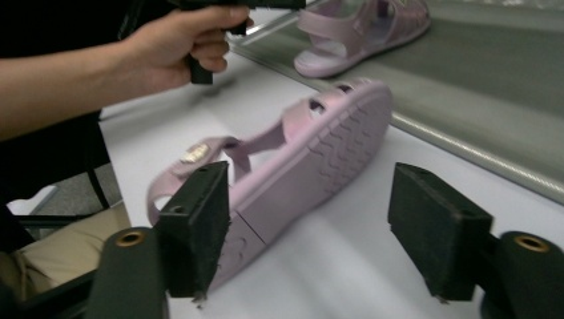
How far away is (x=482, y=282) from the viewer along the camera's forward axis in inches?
2.72

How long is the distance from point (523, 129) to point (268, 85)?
23.5cm

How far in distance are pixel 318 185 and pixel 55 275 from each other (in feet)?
1.014

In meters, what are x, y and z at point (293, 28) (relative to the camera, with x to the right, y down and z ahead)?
(0.019, -0.199, 0.434)

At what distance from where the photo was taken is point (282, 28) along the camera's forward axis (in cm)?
44.5

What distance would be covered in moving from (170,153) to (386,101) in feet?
0.673

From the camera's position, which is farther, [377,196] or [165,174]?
[377,196]

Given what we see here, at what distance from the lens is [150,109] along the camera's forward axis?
36.4 centimetres

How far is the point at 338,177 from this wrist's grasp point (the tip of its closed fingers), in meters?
0.074

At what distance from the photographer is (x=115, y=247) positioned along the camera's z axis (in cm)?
6.2

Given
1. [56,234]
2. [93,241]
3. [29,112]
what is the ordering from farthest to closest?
[56,234] > [93,241] > [29,112]

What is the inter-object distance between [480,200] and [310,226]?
0.336 feet

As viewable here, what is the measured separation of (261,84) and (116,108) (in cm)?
21.0

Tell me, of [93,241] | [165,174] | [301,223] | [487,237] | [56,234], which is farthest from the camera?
[56,234]

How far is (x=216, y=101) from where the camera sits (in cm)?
33.5

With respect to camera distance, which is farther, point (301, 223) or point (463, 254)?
point (301, 223)

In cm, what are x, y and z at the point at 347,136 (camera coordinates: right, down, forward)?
(3.8, -1.4, 16.5)

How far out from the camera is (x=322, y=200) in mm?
188

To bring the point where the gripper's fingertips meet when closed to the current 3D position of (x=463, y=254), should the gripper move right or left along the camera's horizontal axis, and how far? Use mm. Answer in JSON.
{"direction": "right", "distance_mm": 36}

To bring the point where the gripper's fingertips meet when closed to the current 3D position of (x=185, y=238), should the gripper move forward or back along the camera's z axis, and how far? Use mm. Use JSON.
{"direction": "back", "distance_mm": 45}

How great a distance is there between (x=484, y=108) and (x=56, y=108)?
0.401 m

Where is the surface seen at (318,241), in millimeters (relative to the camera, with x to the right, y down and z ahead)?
(23, 50, 178)

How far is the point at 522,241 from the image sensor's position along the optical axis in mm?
67

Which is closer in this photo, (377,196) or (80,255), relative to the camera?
(377,196)

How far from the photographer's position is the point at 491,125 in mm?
205

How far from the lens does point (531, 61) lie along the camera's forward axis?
0.796ft

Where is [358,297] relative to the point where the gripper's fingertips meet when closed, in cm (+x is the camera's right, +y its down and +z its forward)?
(3.1, 6.3, 3.7)
